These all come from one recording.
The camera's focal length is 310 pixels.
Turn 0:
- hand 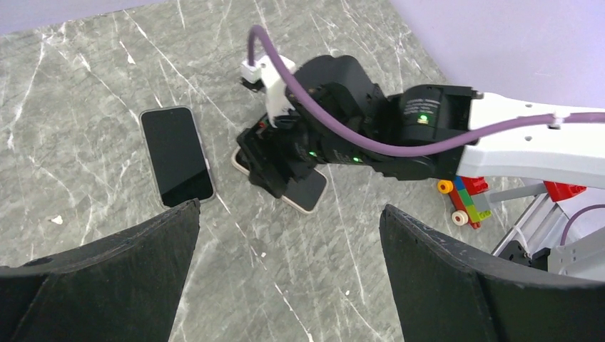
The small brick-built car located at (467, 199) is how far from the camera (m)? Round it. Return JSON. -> {"answer_m": 0.56}
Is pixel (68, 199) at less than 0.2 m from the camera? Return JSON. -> {"answer": false}
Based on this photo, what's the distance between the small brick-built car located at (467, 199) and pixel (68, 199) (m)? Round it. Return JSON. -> {"answer_m": 0.62}
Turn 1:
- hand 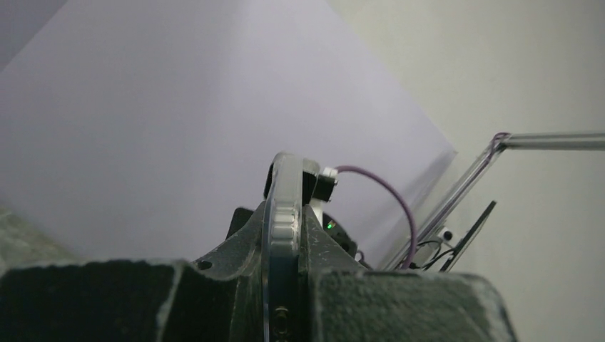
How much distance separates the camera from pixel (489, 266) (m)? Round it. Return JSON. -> {"answer_m": 1.10}
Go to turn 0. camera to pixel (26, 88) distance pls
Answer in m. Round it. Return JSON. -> {"answer_m": 0.40}
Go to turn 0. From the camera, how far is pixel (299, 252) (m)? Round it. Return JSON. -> {"answer_m": 0.46}
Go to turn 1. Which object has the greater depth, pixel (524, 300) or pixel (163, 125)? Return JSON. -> {"answer": "pixel (524, 300)"}
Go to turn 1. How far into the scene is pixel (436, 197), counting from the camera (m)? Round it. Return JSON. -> {"answer_m": 0.91}
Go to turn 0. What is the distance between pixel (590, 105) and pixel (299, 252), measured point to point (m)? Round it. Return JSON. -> {"answer_m": 0.62}
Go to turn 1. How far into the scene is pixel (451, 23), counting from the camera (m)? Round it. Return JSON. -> {"answer_m": 0.93}
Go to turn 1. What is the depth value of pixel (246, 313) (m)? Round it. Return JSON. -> {"answer_m": 0.07}
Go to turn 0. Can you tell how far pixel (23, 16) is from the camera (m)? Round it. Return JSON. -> {"answer_m": 0.42}
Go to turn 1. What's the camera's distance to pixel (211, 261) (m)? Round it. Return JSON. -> {"answer_m": 0.08}
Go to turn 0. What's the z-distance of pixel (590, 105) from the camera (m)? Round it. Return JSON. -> {"answer_m": 0.58}
